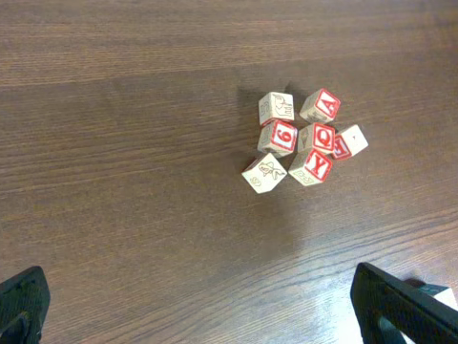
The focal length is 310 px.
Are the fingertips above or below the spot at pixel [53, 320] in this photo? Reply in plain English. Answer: The fingertips appear above the spot at pixel [53, 320] in the photo.
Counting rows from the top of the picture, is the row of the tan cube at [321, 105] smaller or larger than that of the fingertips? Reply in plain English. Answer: The row number is smaller for the tan cube at [321, 105].
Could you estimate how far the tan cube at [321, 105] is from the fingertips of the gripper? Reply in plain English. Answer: I estimate 329mm.
